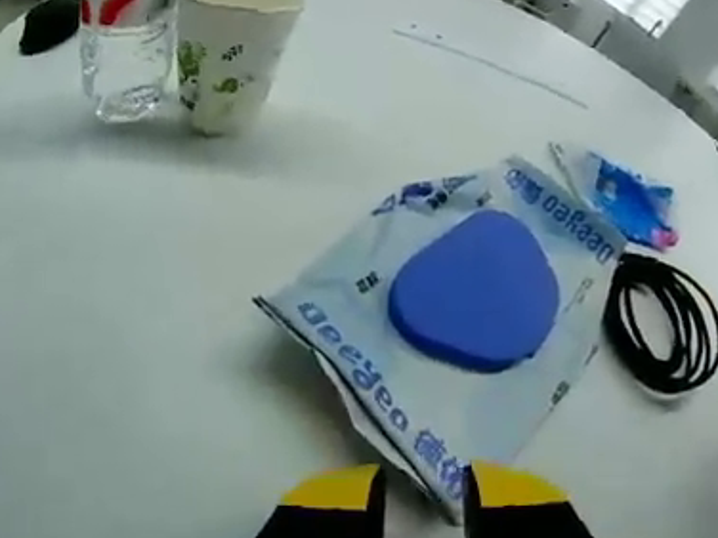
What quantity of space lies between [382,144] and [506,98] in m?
0.21

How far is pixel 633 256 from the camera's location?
0.24 meters

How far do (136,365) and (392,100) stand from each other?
256 millimetres

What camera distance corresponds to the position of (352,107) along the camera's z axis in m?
0.27

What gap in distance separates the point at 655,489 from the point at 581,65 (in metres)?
0.80

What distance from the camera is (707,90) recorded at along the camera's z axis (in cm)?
181.8

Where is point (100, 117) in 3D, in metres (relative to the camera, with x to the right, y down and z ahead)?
(-0.164, -0.094, 0.200)

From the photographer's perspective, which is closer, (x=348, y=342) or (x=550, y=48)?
(x=348, y=342)

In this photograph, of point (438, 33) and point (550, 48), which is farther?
point (550, 48)

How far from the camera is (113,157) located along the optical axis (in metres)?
0.19

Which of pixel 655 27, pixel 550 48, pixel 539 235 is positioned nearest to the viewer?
pixel 539 235

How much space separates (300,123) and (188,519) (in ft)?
0.73

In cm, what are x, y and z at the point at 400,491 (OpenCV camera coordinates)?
(1.3, 8.1, 13.2)

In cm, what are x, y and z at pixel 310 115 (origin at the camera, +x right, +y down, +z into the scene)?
(-3.4, -10.1, 25.2)

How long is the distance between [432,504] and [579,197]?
0.881 ft

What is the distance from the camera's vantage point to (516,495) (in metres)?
0.08

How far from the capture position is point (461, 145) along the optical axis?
282 mm

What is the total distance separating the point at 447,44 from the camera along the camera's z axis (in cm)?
42.4

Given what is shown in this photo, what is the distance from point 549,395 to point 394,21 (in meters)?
0.45

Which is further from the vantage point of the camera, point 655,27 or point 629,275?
point 655,27

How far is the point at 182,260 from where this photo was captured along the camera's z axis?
6.51 inches

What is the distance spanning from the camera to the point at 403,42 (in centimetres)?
38.6

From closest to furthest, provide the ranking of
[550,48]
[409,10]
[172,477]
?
[172,477] → [409,10] → [550,48]
